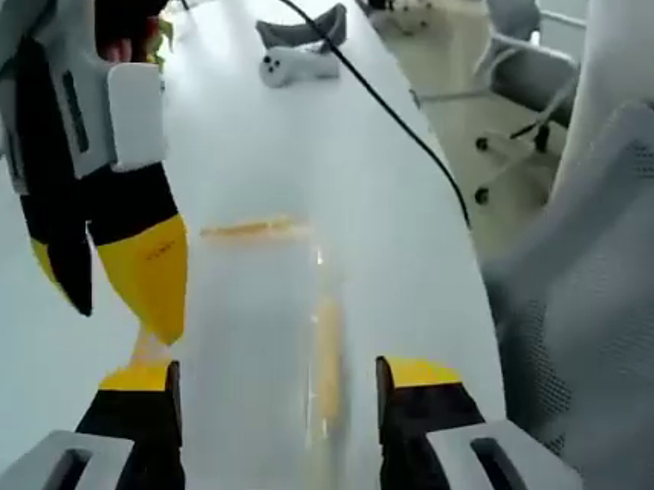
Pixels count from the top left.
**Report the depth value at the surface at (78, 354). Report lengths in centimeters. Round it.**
23 centimeters

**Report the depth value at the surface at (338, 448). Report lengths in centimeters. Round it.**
18 centimeters

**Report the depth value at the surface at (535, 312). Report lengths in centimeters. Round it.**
20 centimeters

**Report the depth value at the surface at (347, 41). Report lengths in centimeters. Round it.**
55 centimeters

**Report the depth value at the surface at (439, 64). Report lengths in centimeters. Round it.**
190 centimeters

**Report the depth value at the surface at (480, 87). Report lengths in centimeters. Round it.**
167 centimeters

